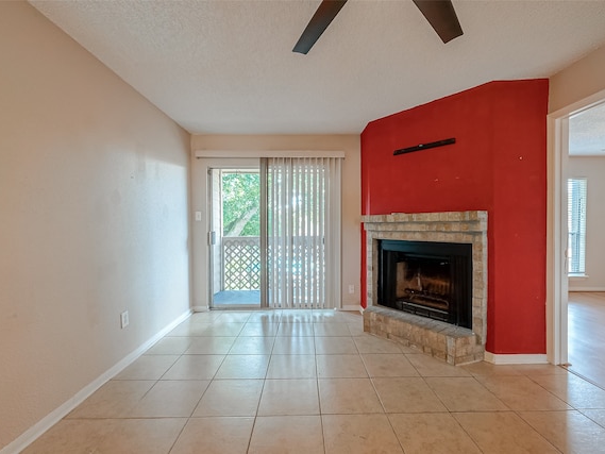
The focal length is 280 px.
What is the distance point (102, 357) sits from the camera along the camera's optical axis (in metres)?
2.03

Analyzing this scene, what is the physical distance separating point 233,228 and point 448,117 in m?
3.81

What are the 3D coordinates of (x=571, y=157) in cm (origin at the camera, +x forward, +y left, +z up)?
(452, -446, 114)

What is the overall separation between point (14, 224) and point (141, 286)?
4.10ft

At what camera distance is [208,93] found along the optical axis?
2.44 m

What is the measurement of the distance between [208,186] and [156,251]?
123cm

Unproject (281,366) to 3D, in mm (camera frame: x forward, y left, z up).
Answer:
(2229, 168, -1114)

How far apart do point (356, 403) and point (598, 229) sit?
17.5 feet

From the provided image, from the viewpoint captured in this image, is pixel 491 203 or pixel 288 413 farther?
pixel 491 203

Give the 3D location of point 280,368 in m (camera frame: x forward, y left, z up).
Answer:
(2.20, 0.17, -1.11)

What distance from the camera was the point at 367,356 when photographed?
237 cm

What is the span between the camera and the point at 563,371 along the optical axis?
2.08 meters

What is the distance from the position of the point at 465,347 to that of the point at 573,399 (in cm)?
65

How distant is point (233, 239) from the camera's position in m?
4.95

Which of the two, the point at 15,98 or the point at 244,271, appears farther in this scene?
the point at 244,271

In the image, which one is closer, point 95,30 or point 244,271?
point 95,30

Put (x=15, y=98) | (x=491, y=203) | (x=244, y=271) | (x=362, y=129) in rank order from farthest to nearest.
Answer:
(x=244, y=271) → (x=362, y=129) → (x=491, y=203) → (x=15, y=98)

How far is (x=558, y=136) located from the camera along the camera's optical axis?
2.11 metres

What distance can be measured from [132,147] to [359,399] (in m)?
2.62

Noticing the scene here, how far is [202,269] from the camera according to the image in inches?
146

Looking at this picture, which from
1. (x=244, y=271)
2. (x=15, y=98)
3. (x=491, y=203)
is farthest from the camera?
(x=244, y=271)

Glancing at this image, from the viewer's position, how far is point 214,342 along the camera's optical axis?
2701mm

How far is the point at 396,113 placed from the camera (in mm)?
2895
